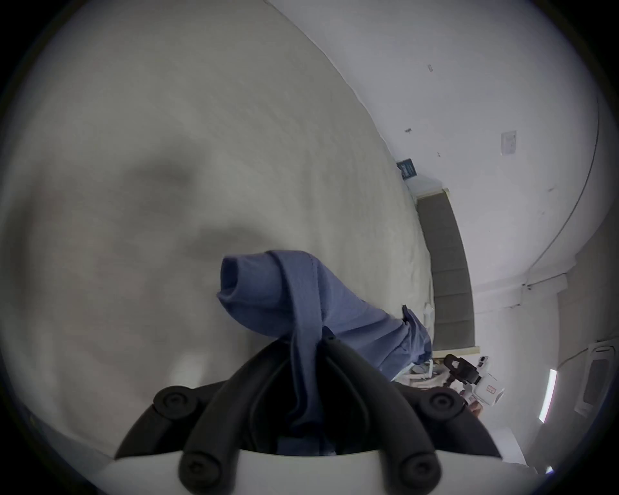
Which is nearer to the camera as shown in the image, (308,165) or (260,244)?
(260,244)

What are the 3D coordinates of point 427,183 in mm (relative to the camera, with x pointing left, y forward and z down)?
(-963, 1248, -534)

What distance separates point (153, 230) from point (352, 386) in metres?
0.144

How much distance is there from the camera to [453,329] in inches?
30.93

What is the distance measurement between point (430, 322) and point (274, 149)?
43.41 inches

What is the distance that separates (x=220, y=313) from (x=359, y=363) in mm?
106

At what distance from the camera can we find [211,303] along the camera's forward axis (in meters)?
0.120

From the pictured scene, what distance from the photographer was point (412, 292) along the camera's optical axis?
0.602m

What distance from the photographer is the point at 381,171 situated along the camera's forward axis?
599 mm

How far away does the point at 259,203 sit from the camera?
0.559 feet

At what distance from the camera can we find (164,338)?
0.286 feet

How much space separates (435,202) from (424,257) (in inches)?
21.61

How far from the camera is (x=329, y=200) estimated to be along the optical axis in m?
0.269

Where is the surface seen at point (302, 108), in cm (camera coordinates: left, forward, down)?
(1.3, 27.3, -25.8)

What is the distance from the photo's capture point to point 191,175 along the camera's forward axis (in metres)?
0.120

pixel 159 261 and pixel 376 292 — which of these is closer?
pixel 159 261

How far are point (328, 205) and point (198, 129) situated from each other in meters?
0.197

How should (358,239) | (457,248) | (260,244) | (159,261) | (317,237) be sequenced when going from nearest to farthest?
(159,261) < (260,244) < (317,237) < (358,239) < (457,248)

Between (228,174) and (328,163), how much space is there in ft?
0.645

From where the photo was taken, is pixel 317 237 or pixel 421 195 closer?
pixel 317 237

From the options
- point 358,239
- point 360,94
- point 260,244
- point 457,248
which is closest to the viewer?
point 260,244

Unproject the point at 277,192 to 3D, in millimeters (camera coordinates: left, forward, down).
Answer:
(35, 191, -61)

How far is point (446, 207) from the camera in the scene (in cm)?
111.4
